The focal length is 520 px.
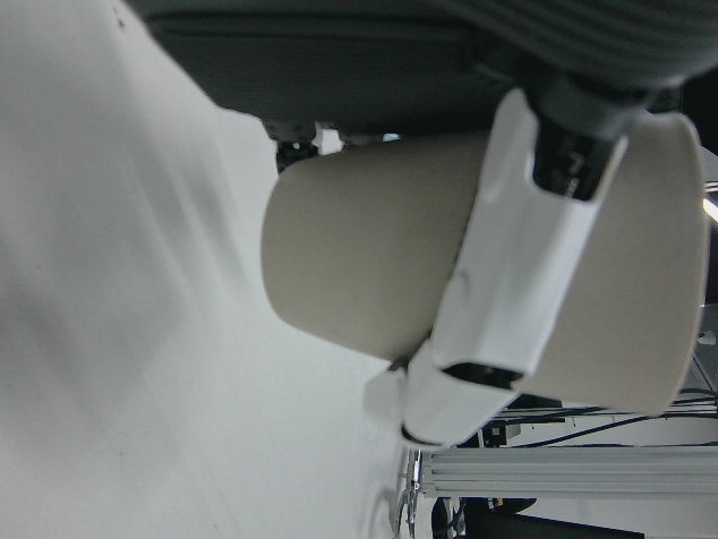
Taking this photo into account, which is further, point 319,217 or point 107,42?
point 107,42

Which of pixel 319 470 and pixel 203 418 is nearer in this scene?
pixel 203 418

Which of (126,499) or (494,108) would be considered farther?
(126,499)

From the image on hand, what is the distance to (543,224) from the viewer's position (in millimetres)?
77

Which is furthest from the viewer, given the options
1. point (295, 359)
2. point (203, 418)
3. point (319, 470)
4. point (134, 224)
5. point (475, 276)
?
point (319, 470)

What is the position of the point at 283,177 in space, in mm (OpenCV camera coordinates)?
(-18, -23, 129)

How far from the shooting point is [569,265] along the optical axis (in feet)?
0.263

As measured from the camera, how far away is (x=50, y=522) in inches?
6.99

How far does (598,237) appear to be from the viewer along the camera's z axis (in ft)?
0.308

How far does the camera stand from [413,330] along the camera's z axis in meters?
0.111

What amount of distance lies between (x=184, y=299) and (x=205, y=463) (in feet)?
0.275

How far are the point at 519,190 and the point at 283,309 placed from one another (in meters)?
0.072

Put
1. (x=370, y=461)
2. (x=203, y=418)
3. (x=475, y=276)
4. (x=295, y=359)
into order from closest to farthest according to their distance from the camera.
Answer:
1. (x=475, y=276)
2. (x=203, y=418)
3. (x=295, y=359)
4. (x=370, y=461)

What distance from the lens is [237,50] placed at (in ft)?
0.269

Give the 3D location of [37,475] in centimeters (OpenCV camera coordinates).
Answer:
(-10.7, 6.9, 17.5)

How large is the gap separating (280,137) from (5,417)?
0.124m

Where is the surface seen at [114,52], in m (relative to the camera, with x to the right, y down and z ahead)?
(-0.107, -0.095, 0.229)

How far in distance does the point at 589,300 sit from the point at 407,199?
40 millimetres

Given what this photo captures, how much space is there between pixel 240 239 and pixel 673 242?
0.262 metres

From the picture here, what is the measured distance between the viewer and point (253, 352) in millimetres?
323

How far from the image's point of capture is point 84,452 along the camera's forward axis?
194 mm

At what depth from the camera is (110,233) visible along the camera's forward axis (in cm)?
21.7

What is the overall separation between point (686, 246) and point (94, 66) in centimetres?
22.4
